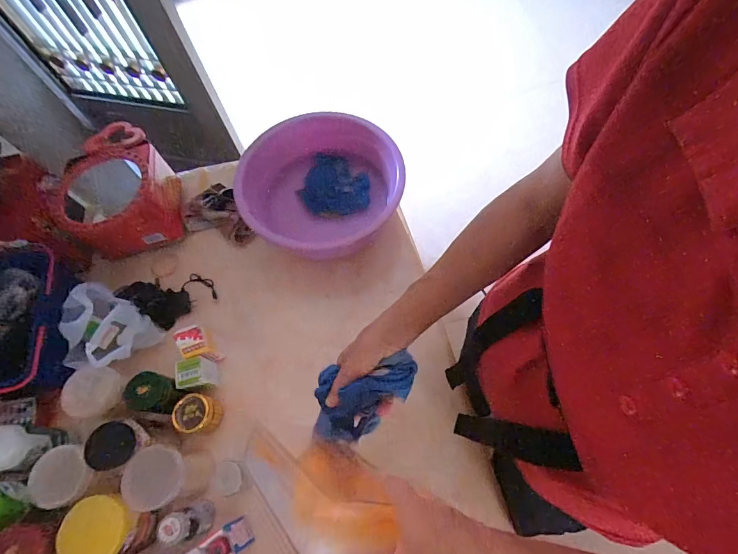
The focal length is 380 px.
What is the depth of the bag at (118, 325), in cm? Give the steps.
Edges: (60, 332), (165, 332)
Actual size ~ 18.7 cm
Apparent size = 165 - 60 = 105 px
Depth = focal length * actual size / apparent size = 380 * 18.7 / 105 = 67.7 cm
